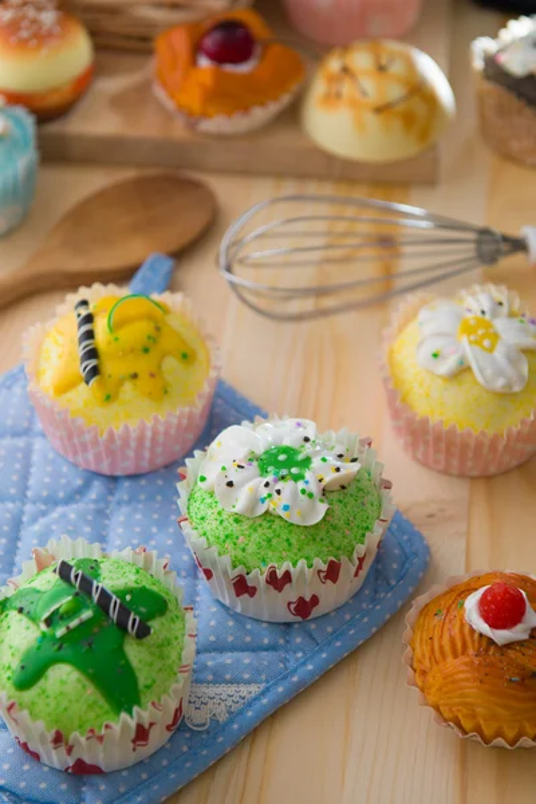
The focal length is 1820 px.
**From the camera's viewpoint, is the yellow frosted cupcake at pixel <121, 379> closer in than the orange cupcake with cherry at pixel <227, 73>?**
yes

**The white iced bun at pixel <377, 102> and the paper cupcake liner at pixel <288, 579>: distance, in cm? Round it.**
24 centimeters

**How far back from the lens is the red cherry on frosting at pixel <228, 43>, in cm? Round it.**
80 centimeters

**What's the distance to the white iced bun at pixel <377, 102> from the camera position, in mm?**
781 millimeters

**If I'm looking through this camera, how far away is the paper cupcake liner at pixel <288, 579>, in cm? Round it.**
63 centimeters

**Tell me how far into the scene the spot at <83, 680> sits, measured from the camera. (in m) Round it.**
0.59 meters

